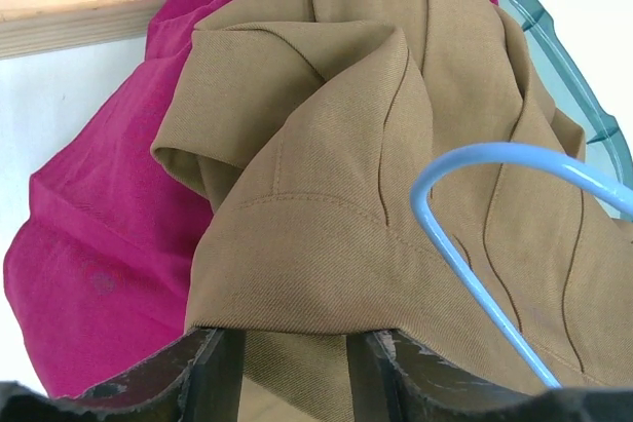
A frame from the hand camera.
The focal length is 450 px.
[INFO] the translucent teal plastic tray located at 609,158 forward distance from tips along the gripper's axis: 171 mm
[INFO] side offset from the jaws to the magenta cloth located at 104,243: 89 mm to the left
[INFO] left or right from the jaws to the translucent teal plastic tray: Right
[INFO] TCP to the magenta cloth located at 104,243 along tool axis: 51 mm
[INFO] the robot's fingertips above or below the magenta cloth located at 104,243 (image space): Below
